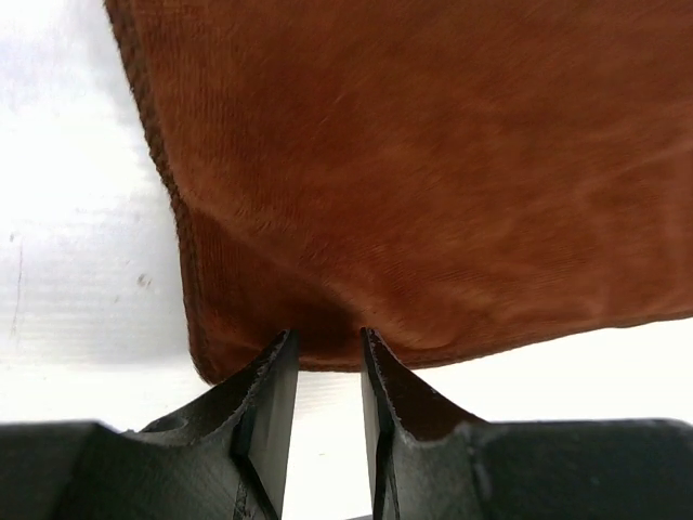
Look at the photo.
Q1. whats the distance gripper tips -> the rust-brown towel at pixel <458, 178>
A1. 70 millimeters

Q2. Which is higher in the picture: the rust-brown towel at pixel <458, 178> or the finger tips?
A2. the rust-brown towel at pixel <458, 178>

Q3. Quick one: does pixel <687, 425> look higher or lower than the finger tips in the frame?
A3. lower

